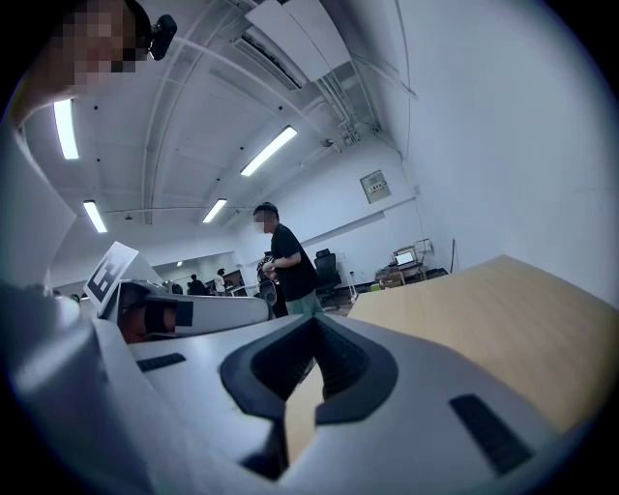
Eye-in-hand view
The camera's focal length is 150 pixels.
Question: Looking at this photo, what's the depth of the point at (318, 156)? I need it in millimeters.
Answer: 2765 millimeters

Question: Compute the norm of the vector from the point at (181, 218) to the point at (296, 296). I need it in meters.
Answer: 4.581 meters

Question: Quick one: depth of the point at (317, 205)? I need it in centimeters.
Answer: 318.2 centimeters

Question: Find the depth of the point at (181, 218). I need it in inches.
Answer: 136.1 inches

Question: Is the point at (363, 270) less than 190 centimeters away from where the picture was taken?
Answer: No

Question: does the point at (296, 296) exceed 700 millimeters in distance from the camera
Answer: Yes

